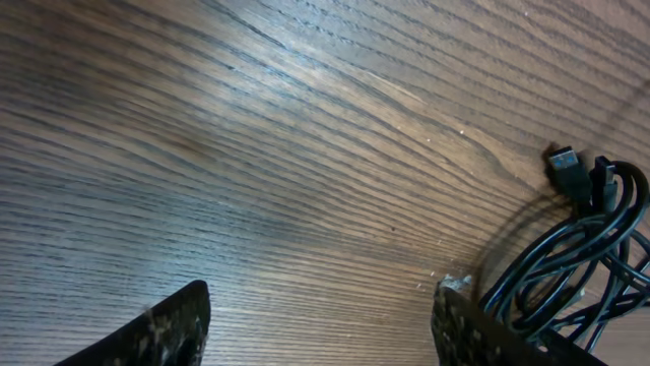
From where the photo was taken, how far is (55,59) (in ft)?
0.321

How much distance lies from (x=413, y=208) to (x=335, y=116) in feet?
0.224

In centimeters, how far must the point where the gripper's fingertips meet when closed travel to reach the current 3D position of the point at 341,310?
9.7

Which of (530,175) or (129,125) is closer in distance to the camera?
(129,125)

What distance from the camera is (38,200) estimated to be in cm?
11.1

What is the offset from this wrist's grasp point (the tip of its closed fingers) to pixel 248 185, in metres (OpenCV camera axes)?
(-0.031, -0.033, 0.040)

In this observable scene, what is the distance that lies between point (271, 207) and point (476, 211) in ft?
0.396

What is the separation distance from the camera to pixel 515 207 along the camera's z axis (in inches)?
7.91

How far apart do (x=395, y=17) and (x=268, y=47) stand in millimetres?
52

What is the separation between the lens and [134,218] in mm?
125

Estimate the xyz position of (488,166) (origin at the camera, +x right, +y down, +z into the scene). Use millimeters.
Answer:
(88, -9, 179)

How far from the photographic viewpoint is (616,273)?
217 millimetres

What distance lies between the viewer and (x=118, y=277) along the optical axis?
13.2 centimetres

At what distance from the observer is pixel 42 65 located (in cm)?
9.7

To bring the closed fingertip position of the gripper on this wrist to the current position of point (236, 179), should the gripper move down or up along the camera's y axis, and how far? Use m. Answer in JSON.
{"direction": "up", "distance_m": 0.035}

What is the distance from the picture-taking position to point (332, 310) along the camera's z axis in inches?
7.14

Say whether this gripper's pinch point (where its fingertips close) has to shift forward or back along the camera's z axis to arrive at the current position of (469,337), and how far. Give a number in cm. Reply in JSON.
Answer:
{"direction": "back", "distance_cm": 2.0}

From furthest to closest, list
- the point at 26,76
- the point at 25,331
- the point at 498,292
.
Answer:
the point at 498,292, the point at 25,331, the point at 26,76

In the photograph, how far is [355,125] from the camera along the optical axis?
14.1 cm

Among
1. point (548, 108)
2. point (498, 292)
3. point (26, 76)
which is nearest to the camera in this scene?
point (26, 76)

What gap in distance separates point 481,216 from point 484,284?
59 mm

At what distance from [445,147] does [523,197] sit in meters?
0.076

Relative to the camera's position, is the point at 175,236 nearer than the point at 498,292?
Yes

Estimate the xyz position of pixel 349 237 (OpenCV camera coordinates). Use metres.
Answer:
(0.012, 0.027, 0.165)

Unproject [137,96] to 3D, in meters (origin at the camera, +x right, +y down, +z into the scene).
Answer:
(-0.063, -0.029, 0.109)

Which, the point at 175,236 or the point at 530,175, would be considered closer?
the point at 175,236

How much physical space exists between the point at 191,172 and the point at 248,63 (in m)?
0.046
